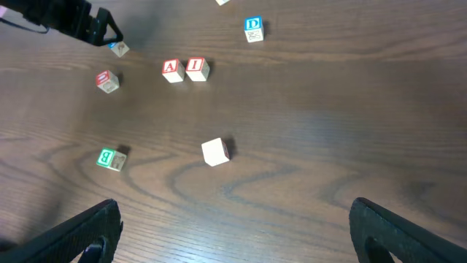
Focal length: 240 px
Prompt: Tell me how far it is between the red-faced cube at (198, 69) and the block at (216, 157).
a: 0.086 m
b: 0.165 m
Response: b: 0.165 m

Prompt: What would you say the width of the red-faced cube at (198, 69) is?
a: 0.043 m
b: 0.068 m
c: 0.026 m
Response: a: 0.043 m

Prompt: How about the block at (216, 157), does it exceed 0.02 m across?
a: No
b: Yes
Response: b: Yes

